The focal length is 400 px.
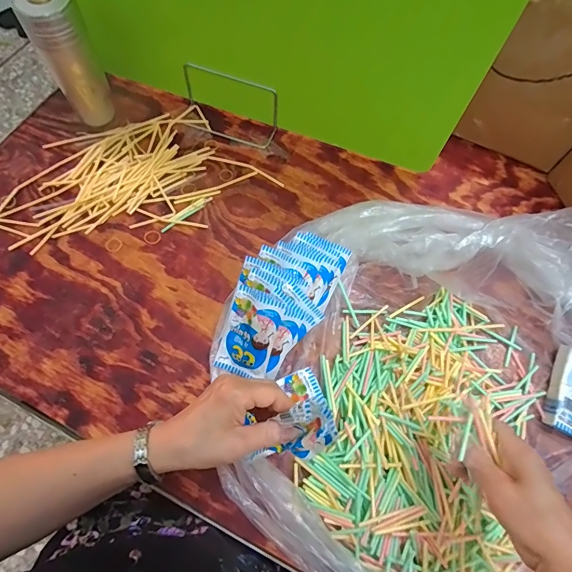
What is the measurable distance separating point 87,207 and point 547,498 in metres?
0.62

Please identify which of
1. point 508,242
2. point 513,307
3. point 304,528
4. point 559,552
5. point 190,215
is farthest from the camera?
point 190,215

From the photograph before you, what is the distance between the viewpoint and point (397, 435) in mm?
448

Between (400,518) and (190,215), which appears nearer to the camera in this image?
(400,518)

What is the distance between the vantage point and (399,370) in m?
0.48

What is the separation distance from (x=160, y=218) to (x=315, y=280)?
251mm

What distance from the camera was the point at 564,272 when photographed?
1.478 ft

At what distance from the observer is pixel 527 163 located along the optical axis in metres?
0.65

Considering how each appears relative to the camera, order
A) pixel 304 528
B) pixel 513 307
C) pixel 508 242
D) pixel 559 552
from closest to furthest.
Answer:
pixel 559 552 < pixel 304 528 < pixel 508 242 < pixel 513 307

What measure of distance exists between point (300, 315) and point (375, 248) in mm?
155

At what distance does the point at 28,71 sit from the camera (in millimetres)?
1537

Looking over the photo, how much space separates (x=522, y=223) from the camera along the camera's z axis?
1.536ft

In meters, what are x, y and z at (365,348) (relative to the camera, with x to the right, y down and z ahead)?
(0.100, 0.079, 0.501)

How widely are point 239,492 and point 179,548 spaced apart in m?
0.07

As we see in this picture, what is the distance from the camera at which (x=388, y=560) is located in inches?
15.80

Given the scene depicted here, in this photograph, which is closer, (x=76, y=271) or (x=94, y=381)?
(x=94, y=381)

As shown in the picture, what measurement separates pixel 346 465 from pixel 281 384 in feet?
0.37

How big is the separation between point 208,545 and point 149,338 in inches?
9.55

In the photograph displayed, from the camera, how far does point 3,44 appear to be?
1518 millimetres

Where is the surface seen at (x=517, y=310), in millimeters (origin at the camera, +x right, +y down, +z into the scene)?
(306, 33, 525)

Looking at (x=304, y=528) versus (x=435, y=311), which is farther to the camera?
(x=435, y=311)

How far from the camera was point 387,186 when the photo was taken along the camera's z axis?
2.026ft

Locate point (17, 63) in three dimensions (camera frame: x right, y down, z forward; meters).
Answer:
(-1.041, -0.866, 1.543)
